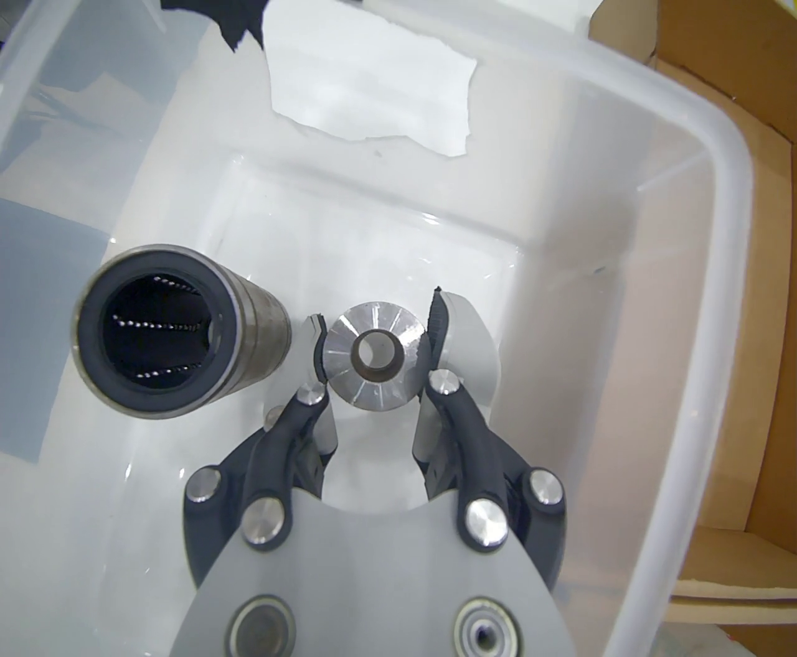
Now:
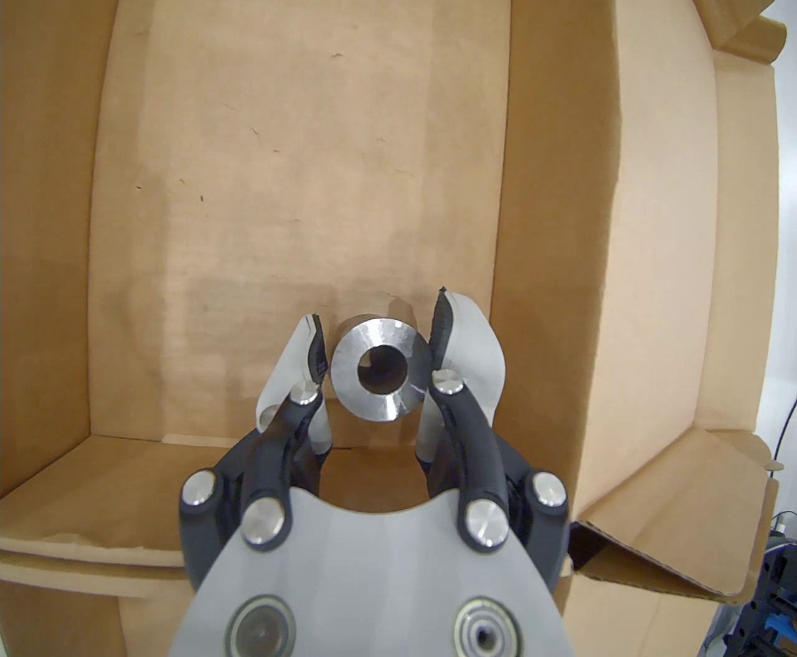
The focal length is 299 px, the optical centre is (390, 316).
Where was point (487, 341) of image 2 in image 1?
moved
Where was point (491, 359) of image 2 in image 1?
moved
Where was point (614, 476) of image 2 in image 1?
out of view
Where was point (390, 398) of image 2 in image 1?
moved
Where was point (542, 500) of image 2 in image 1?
on the gripper
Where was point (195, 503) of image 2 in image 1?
on the gripper
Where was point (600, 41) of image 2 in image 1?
out of view
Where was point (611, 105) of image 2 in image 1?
out of view
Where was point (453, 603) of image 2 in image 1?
on the gripper
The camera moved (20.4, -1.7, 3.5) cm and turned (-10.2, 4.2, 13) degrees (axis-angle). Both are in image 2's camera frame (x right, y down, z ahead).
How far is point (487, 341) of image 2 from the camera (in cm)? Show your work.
Match in image 1: it moved, so can't triangulate
Depth ~ 10.2 cm
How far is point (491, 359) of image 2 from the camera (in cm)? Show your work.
Match in image 1: it moved, so can't triangulate
Depth ~ 10.0 cm
